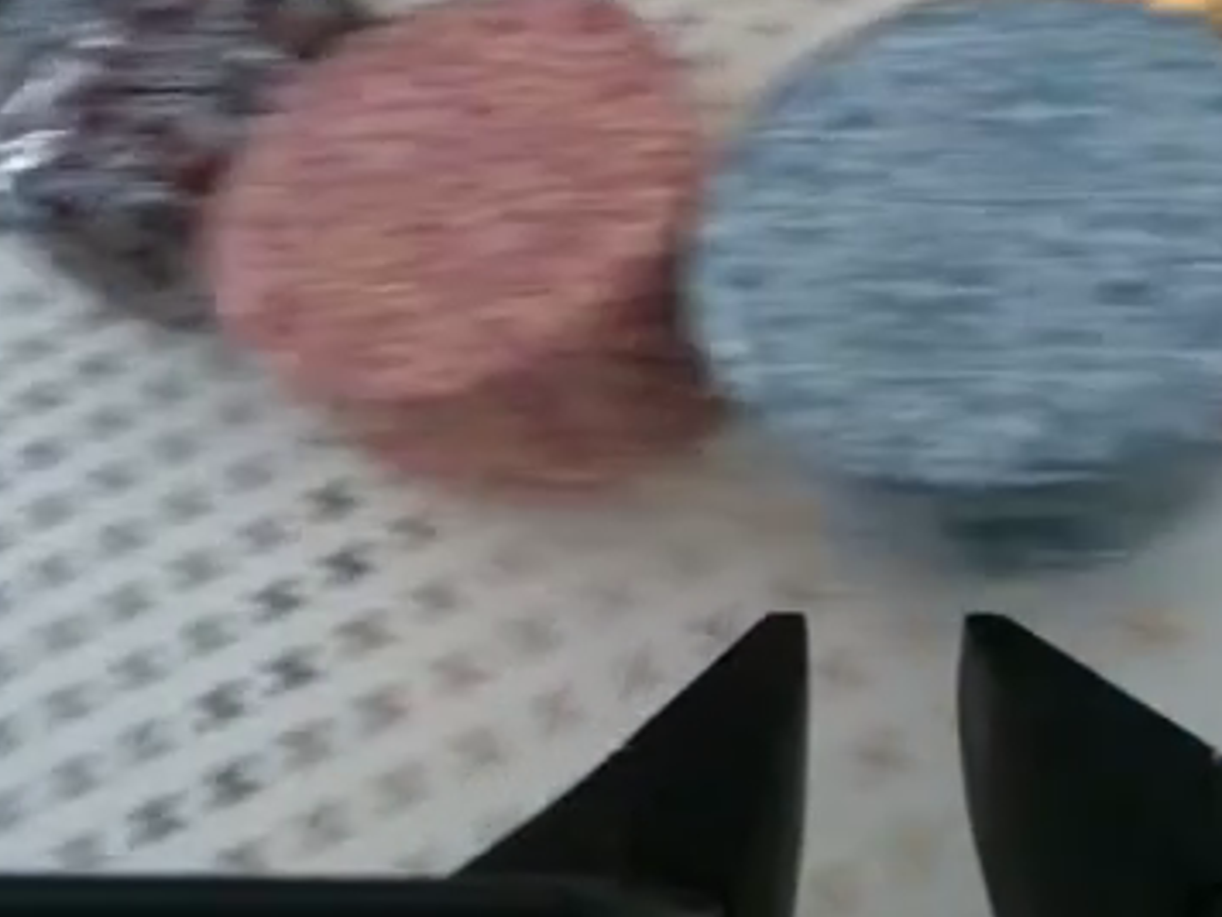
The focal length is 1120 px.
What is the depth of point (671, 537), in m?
0.147
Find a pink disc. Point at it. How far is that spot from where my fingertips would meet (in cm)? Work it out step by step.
Where the fingertips would meet: pixel (879, 662), depth ≈ 11.0 cm
Pink disc: pixel (447, 218), depth ≈ 12.4 cm
Ahead = object depth - fingertip depth = 12.4 - 11.0 = 1.4 cm
Right of the fingertips ≈ -4.7 cm
Down from the fingertips ≈ -4.7 cm
Distance = √(ahead² + right² + down²) = √(1.4² + (-4.7)² + (-4.7)²) = 6.8 cm
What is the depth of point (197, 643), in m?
0.156
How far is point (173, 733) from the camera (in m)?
0.151
